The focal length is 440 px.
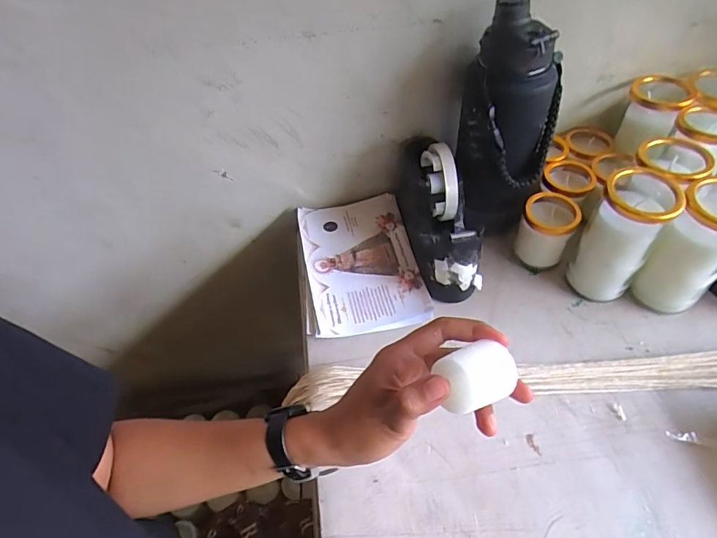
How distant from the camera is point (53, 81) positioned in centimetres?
48.5

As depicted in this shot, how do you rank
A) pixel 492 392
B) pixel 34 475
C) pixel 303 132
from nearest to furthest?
pixel 34 475 < pixel 492 392 < pixel 303 132

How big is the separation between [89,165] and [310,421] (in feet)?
1.53

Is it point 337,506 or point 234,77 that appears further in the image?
point 234,77

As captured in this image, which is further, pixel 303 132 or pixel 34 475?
pixel 303 132

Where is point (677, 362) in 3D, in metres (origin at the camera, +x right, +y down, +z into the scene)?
(0.330, 0.097, 0.460)

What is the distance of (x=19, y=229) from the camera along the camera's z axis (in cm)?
62.2

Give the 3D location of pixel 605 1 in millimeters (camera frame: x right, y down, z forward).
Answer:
(276, -299, 497)

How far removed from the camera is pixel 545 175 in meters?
0.56

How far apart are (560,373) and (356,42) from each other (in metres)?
0.43

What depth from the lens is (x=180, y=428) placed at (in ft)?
1.23

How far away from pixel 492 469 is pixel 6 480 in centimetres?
36.5

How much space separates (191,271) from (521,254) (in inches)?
19.57

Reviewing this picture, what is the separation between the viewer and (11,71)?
479 millimetres

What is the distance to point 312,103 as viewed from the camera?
559mm

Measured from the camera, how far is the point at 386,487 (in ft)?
1.33

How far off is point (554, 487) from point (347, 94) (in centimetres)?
47.9

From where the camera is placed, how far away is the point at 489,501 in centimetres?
39.6

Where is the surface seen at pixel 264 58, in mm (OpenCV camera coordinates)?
(-107, -240, 506)

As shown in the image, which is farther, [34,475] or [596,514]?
[596,514]

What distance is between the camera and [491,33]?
464mm

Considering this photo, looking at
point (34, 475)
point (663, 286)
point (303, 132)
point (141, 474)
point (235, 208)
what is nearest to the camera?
point (34, 475)

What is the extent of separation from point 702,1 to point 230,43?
0.55 meters
